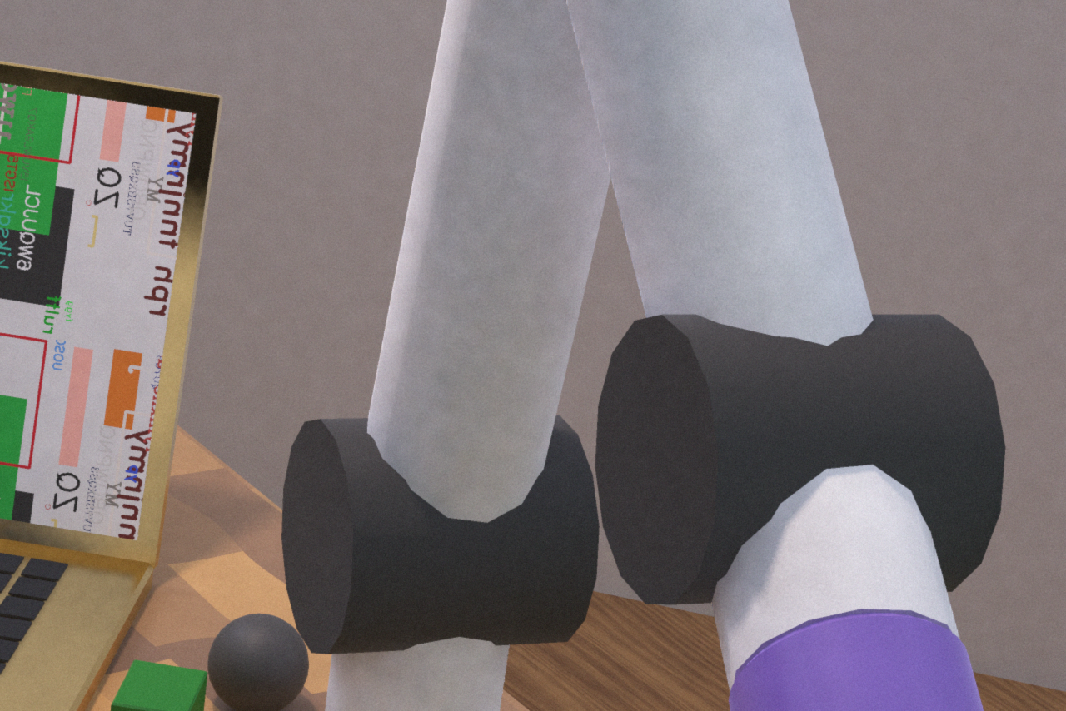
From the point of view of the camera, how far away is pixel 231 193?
10.626 feet

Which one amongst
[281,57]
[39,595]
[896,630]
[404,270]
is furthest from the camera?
[281,57]

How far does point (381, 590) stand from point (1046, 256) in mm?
2313

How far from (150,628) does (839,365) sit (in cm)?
48.1

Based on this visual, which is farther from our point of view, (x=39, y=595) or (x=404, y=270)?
(x=39, y=595)

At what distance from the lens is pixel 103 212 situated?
3.655 ft

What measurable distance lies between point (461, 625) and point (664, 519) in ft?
0.581

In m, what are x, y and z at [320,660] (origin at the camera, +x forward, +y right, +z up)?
(1.093, -0.088, -0.126)

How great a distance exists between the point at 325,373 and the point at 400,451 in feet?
8.048

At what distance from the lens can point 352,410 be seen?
3299mm

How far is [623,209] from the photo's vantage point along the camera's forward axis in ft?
2.387

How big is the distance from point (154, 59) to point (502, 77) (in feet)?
8.147

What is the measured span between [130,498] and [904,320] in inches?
19.31

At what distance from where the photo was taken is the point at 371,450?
33.61 inches

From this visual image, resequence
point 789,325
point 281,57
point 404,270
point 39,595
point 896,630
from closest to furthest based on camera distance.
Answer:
1. point 896,630
2. point 789,325
3. point 404,270
4. point 39,595
5. point 281,57

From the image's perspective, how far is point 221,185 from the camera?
127.48 inches

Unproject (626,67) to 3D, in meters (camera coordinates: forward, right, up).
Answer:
(0.718, 0.026, 0.078)

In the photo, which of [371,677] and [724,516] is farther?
[371,677]

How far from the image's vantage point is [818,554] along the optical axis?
0.670 m

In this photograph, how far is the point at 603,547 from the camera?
10.790 ft

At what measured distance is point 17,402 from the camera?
112.5 cm

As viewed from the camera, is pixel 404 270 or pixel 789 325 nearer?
pixel 789 325

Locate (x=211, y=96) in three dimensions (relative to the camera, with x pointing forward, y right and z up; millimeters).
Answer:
(1107, -135, 109)
